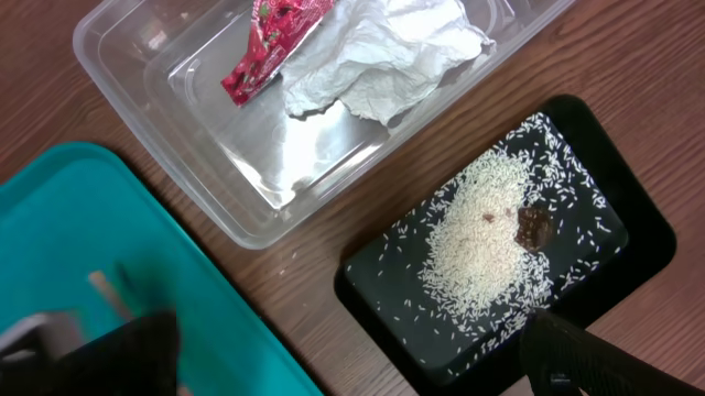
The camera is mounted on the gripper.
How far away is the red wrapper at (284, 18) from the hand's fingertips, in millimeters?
About 265 millimeters

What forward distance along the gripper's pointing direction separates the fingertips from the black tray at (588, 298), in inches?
About 8 inches

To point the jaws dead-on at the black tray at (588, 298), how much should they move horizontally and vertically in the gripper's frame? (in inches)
9 inches right; 6 inches down

